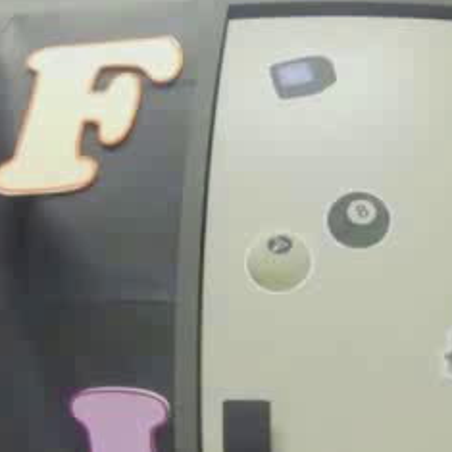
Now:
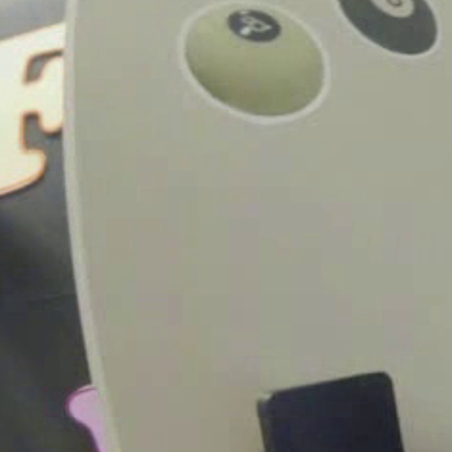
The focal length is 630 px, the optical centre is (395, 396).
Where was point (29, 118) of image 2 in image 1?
[89, 125]
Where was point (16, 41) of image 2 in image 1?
[90, 48]
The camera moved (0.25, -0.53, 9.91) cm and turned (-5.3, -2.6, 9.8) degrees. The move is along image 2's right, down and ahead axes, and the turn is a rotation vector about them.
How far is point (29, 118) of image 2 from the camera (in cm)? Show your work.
Same point in image 1: (89, 125)
Lens distortion: too large to triangulate
Estimated depth ~ 67.0 cm
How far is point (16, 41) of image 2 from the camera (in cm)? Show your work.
Same point in image 1: (90, 48)
Lens distortion: too large to triangulate
Estimated depth ~ 64.8 cm
